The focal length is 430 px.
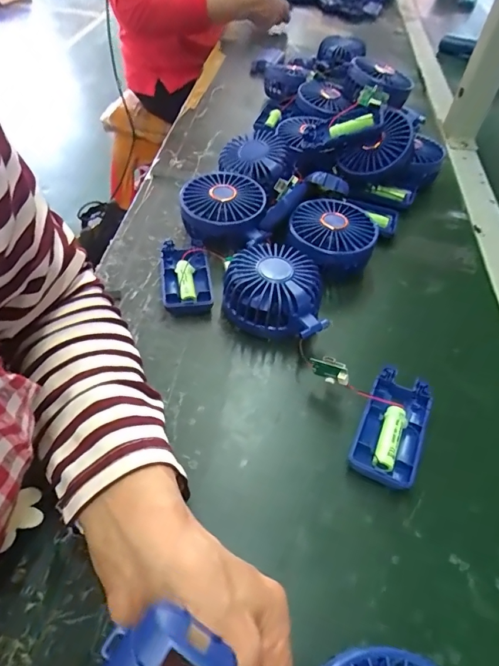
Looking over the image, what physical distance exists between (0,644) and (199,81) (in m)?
0.797

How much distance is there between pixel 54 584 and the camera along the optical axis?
254 millimetres

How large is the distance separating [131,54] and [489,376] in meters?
0.988

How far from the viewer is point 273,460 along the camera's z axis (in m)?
0.316

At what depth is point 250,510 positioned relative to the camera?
0.949 ft

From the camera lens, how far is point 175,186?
526 millimetres

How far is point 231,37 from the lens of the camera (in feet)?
2.817

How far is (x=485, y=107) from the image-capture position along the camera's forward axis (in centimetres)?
86.1

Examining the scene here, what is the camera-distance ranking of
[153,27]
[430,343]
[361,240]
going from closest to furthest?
[430,343], [361,240], [153,27]

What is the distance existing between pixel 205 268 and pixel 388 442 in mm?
230

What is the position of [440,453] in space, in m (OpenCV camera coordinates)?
(0.142, 0.090, 0.322)

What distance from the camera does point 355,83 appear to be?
0.566 m

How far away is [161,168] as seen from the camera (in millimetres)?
548

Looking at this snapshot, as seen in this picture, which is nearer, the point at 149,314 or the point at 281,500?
the point at 281,500

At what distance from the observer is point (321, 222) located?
42.5cm

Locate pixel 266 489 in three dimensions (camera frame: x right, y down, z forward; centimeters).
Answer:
(1.2, 10.9, 30.1)

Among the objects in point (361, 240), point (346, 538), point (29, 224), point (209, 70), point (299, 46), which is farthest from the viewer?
point (299, 46)

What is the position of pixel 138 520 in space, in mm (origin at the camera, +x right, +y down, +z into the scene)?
(-52, 89, 204)

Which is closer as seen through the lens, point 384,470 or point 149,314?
point 384,470

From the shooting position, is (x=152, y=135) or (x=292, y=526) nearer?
(x=292, y=526)

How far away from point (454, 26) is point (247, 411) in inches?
46.29

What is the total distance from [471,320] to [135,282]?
31.7cm

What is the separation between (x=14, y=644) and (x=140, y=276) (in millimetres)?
292
